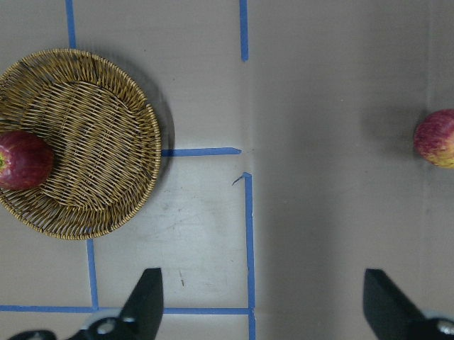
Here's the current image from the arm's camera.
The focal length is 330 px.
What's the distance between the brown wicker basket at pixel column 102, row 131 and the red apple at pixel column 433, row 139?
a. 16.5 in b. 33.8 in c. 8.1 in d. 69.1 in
a
